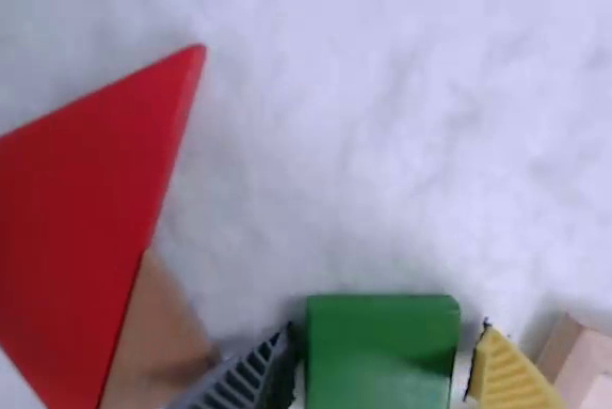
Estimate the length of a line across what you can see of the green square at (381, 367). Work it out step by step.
True span ≈ 3.3 cm
Endpoints: (307, 366), (452, 369)
Span in the image = √((452 - 307)² + (369 - 366)²) = 145 px
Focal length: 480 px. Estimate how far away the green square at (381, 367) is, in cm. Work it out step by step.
Distance from the camera = focal length × true span / span in the image = 480 × 3.3 / 145 = 10.9 cm
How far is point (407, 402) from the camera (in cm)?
11.3
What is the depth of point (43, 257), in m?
0.097
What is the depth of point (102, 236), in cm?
9.6
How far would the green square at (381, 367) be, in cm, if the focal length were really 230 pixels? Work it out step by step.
Distance from the camera = focal length × true span / span in the image = 230 × 3.3 / 145 = 5.2 cm
